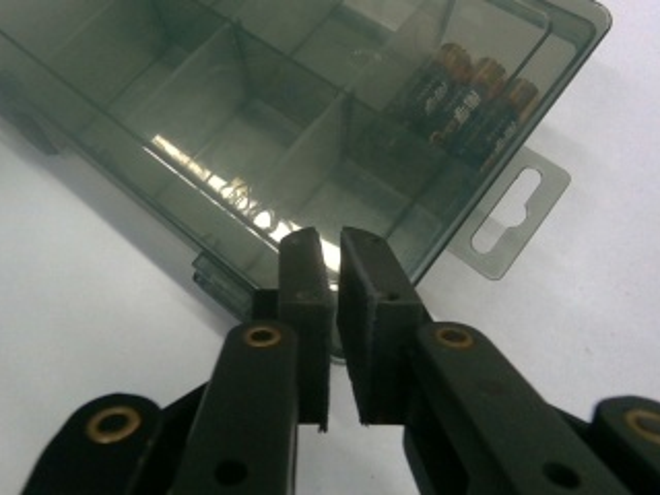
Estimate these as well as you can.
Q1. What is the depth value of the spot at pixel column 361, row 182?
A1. About 17.5 cm

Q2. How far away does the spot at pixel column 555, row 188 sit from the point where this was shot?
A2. About 17.8 cm

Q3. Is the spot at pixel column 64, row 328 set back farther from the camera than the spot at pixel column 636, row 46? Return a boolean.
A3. False

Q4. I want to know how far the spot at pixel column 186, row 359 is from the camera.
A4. About 15.5 cm

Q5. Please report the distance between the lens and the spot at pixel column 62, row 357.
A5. About 15.5 cm

